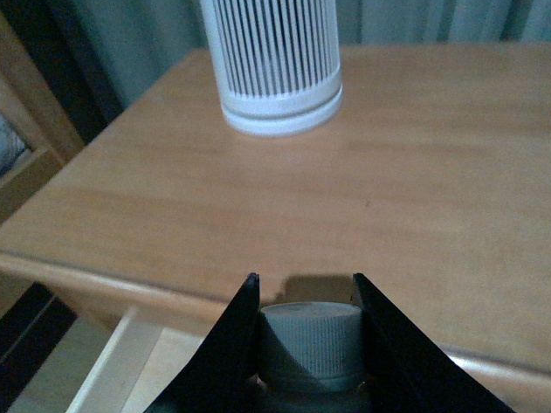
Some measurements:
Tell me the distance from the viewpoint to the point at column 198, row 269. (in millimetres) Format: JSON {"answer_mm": 232}
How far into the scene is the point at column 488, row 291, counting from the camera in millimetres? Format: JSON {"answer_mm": 190}
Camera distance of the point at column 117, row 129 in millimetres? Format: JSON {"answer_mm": 393}
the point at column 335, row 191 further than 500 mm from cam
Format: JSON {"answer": false}
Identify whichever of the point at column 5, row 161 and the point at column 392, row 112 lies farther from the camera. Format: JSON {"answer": "point at column 5, row 161"}
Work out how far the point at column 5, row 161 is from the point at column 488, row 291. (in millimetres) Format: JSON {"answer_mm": 679}
